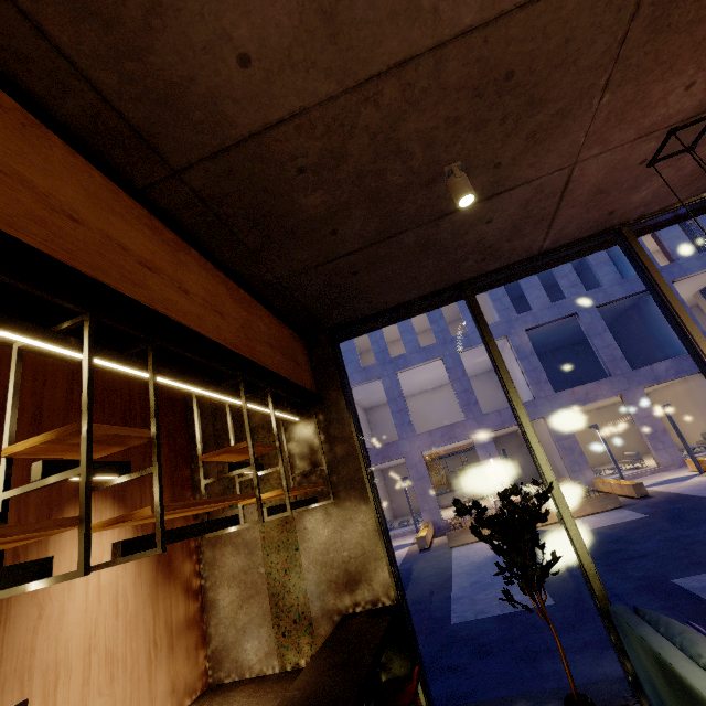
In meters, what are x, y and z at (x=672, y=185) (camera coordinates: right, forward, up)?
(3.56, 3.94, 1.86)

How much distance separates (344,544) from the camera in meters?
4.17

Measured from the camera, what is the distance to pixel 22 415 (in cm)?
319

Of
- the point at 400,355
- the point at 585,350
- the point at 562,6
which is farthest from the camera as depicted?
the point at 585,350

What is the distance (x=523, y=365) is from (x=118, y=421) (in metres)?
20.5

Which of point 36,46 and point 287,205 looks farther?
point 287,205

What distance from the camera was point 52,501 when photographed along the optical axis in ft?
10.5

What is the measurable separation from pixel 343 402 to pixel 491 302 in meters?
19.9

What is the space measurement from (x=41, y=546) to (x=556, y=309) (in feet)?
76.6

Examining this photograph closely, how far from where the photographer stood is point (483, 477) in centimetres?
2631

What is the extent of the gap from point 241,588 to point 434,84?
540 cm

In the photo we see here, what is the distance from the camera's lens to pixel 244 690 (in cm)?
377

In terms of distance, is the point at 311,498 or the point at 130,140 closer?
the point at 130,140

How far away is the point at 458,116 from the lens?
2.48m

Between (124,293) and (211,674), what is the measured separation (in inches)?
184

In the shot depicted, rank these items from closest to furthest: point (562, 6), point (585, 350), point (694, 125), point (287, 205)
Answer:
point (562, 6)
point (287, 205)
point (694, 125)
point (585, 350)

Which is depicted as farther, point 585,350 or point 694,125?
point 585,350

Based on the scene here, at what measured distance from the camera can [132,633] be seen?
348cm

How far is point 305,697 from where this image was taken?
247 cm

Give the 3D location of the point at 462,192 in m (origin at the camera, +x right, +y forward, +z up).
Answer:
(0.85, 2.74, 1.25)

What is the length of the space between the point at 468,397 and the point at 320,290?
18283mm

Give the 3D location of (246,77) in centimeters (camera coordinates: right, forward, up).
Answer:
(-59, 194, 151)

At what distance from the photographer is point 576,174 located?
11.0ft
